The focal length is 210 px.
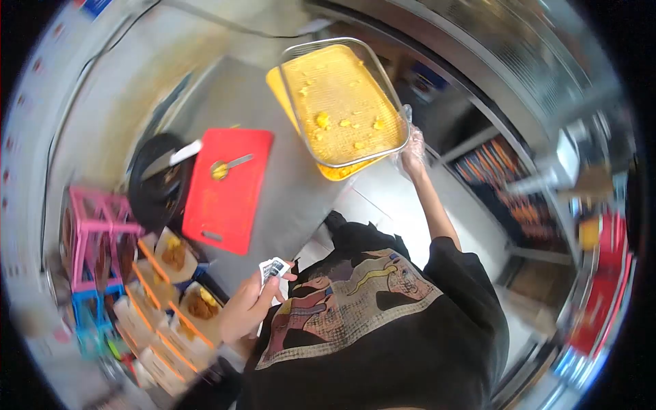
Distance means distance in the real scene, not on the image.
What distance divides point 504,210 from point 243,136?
5.129 ft

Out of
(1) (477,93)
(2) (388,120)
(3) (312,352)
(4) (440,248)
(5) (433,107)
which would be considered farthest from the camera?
(5) (433,107)

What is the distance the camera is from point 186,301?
492 mm

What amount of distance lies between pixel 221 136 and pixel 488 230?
5.566ft

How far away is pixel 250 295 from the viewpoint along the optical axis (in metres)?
0.249

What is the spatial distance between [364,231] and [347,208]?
1.601 feet

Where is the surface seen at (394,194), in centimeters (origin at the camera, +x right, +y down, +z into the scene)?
(53.2, -8.8, 145.7)

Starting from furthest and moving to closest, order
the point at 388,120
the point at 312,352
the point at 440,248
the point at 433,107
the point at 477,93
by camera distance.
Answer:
the point at 433,107, the point at 477,93, the point at 388,120, the point at 440,248, the point at 312,352

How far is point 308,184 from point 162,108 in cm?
59.7

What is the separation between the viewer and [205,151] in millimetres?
561

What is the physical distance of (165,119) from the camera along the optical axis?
0.560 meters

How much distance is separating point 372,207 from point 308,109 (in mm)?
957

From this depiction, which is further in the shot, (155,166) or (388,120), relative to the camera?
(155,166)

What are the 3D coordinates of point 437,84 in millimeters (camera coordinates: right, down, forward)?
(697, -724, 950)

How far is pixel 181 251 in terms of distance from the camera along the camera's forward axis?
0.534 m

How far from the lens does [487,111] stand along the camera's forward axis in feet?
1.752

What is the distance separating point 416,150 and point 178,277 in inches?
28.94

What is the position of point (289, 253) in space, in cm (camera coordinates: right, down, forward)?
(-7.9, 12.0, 53.8)

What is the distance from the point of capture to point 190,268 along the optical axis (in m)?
0.535

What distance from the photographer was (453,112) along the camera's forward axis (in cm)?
102.9

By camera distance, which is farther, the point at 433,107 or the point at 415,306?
the point at 433,107

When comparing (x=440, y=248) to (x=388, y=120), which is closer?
(x=440, y=248)

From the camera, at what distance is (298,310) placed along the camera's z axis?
284mm
